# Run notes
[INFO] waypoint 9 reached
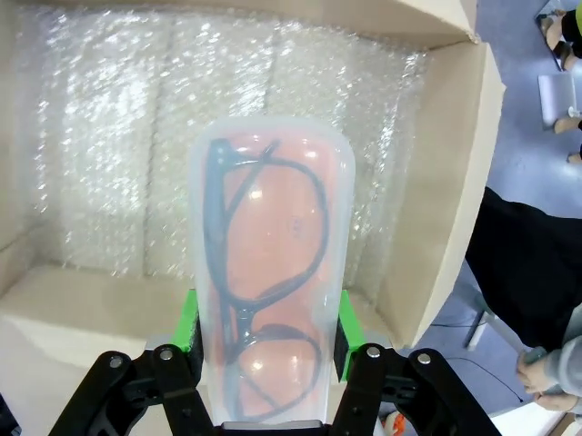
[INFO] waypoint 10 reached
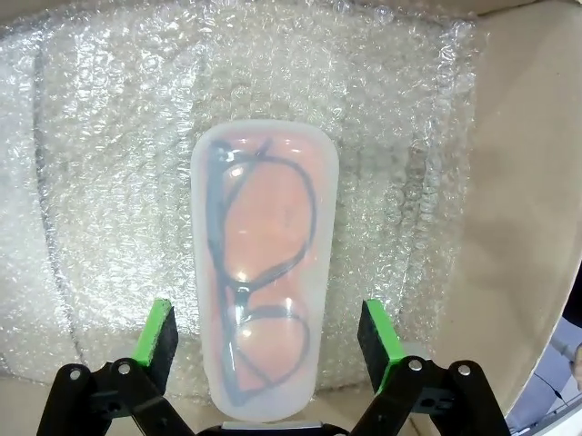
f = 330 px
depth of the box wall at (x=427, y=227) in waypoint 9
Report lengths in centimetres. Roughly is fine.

~25 cm

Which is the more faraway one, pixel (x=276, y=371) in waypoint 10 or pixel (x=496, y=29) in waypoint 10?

Pixel (x=276, y=371) in waypoint 10

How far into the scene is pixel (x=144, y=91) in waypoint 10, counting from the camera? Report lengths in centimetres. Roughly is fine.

~13 cm

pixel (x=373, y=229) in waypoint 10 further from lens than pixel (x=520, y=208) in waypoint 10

Yes

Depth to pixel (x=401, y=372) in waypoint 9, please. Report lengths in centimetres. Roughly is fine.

~9 cm

